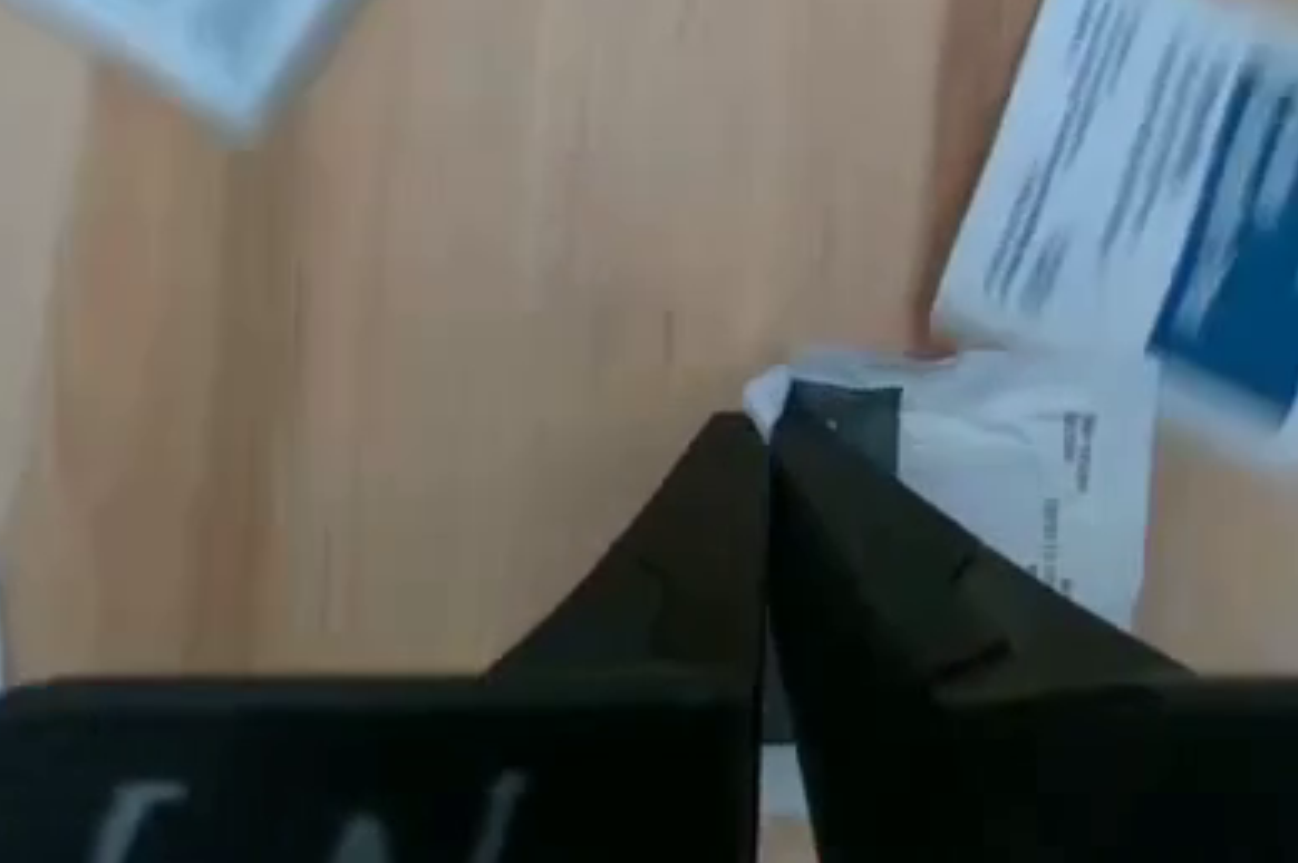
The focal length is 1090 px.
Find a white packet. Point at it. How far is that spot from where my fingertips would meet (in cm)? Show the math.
Where the fingertips would meet: at (771, 470), depth: about 11.0 cm
White packet: at (1179, 225), depth: about 12.4 cm
Forward = object depth - fingertip depth = 12.4 - 11.0 = 1.4 cm
Right of the fingertips: about 4.9 cm
Down from the fingertips: about -2.5 cm
Straight-line distance = sqrt(forward^2 + right^2 + down^2) = sqrt(1.4^2 + 4.9^2 + (-2.5)^2) = 5.7 cm
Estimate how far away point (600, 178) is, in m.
0.12
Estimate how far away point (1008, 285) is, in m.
0.12
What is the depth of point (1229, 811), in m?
0.03
